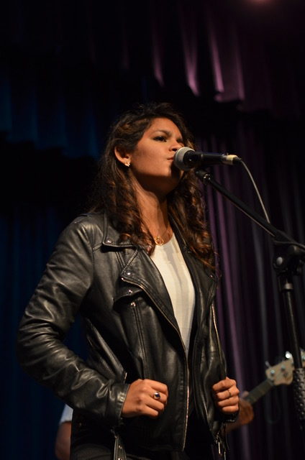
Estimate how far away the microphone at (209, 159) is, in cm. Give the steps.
Opposite edges: (176, 151), (239, 161)
Real size across the line of sight ≈ 13.6 cm
Apparent size = √((239 − 176)² + (161 − 151)²) = 64 px
Focal length ≈ 1350 px
Depth = focal length × real size / apparent size = 1350 × 13.6 / 64 = 286.9 cm
